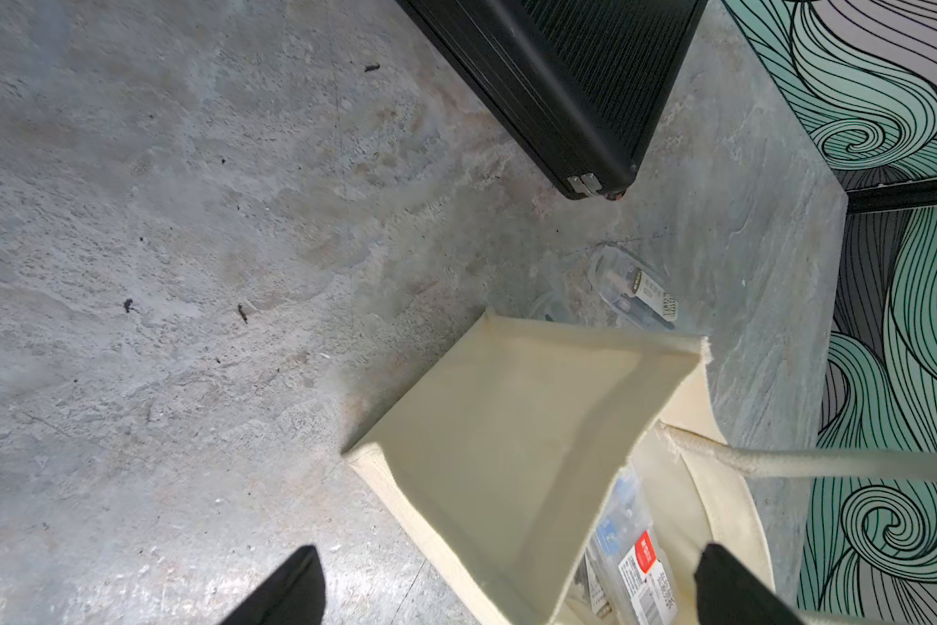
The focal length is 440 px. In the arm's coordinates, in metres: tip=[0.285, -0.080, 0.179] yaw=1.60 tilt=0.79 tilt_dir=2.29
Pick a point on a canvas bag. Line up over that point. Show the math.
Canvas bag: at (612, 388)
Spot straight below the gripper: (305, 410)
Error right in the image: about 0.093 m
Error up in the image: about 0.017 m
Image right, in the arm's axes = (cos(yaw), sin(yaw)) = (cos(1.60), sin(1.60)) = (-0.029, 1.000)
Image up, in the arm's axes = (-sin(yaw), cos(yaw)) = (-1.000, -0.029)
Move = error right * image right + error up * image up = 0.093 * (-0.029, 1.000) + 0.017 * (-1.000, -0.029) = (-0.020, 0.093) m
New position = tip + move = (0.285, -0.080) + (-0.020, 0.093) = (0.265, 0.013) m
Length of the move = sqrt((-0.020)^2 + 0.093^2) = 0.095 m
Already lined up (within 0.02 m)? 0.095 >= 0.02, so no
